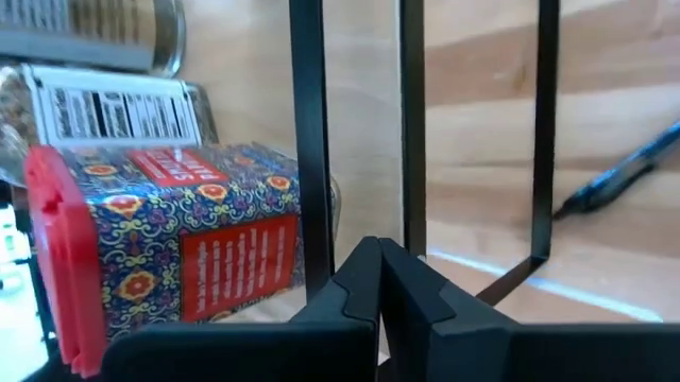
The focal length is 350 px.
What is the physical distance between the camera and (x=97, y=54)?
17.9 cm

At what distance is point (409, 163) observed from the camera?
0.105 metres

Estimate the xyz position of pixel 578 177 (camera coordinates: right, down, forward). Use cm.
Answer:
(13.4, -0.9, 19.9)

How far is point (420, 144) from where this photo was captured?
106 millimetres

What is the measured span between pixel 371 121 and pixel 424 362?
7.3 centimetres

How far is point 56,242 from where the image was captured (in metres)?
0.075

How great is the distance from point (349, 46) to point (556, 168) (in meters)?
0.160

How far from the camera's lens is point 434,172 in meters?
0.264

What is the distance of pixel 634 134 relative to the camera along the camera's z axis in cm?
17.8

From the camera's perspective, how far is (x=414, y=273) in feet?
0.258

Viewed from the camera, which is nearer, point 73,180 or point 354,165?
point 73,180

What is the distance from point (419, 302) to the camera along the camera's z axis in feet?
0.215

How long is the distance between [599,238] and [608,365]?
19.7cm

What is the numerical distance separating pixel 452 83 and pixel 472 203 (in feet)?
0.284

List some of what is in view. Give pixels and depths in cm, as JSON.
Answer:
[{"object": "pen", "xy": [616, 180], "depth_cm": 18.6}, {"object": "red tin", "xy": [182, 244], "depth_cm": 8.8}]

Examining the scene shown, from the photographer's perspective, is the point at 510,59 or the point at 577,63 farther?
the point at 510,59

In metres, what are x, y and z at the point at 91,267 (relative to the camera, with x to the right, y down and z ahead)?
(-0.056, 0.016, 0.075)

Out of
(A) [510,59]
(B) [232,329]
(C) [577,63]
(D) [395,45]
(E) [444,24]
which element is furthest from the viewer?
(E) [444,24]
